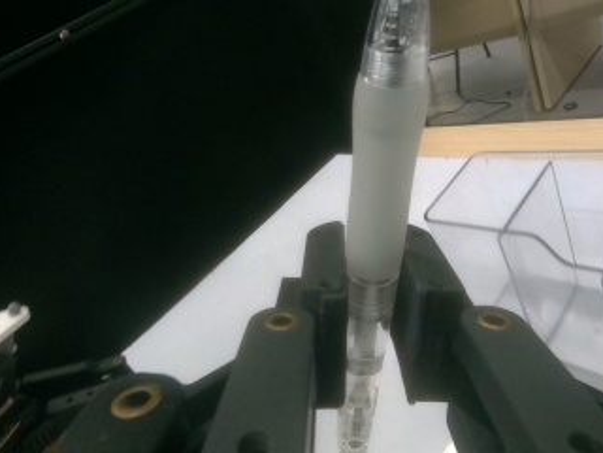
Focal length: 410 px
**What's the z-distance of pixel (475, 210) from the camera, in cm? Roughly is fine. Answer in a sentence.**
Pixel (475, 210) sits 23 cm from the camera.

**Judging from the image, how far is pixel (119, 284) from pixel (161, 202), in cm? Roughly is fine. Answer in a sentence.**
Between pixel (119, 284) and pixel (161, 202), the distance is 23 cm.

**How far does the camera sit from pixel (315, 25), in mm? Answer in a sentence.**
Pixel (315, 25) lies at roughly 1320 mm from the camera.

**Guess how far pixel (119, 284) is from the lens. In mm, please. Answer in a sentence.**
The range from the camera to pixel (119, 284) is 1085 mm.

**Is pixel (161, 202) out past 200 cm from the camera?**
No.

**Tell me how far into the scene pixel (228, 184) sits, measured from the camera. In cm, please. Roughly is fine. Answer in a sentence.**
The estimated depth of pixel (228, 184) from the camera is 122 cm.

